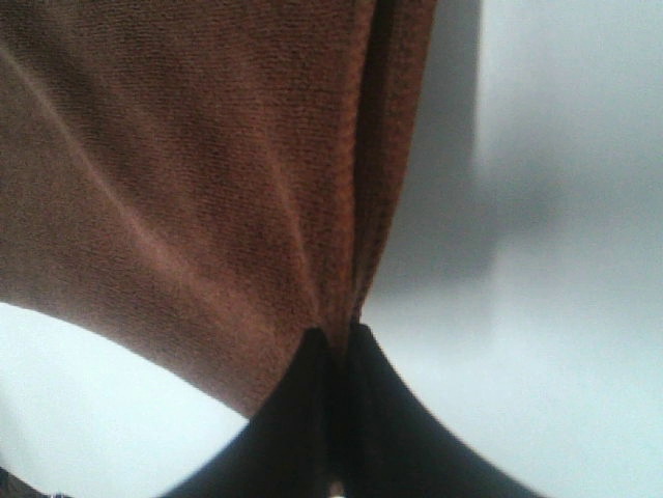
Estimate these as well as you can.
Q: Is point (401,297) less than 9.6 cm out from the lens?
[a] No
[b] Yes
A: a
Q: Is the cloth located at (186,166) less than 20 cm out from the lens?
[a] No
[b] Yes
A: b
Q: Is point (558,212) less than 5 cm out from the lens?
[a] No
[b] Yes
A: a
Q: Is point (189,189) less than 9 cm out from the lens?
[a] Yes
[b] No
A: b
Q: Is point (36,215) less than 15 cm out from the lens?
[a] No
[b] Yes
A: a
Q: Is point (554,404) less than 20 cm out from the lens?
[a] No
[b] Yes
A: b
